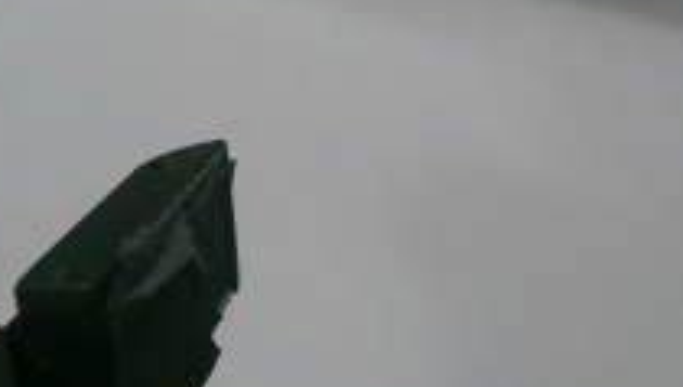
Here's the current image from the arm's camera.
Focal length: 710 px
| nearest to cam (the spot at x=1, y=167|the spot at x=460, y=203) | The spot at x=460, y=203. |
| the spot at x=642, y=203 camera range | 20.5 centimetres. |
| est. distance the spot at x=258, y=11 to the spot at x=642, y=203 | 19.0 centimetres. |
